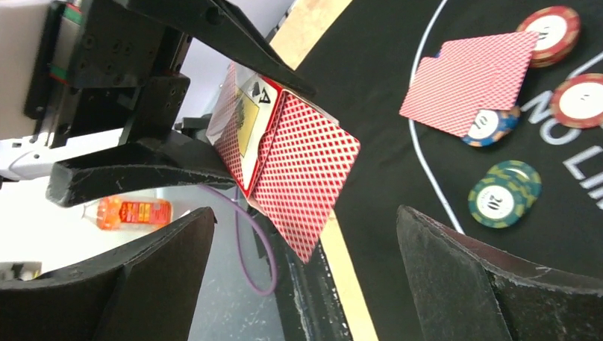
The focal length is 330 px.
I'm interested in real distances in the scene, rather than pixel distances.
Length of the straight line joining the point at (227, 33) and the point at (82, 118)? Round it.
Roughly 3 inches.

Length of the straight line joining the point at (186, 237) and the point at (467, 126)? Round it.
Roughly 10 inches.

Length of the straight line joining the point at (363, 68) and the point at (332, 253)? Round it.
Roughly 9 inches.

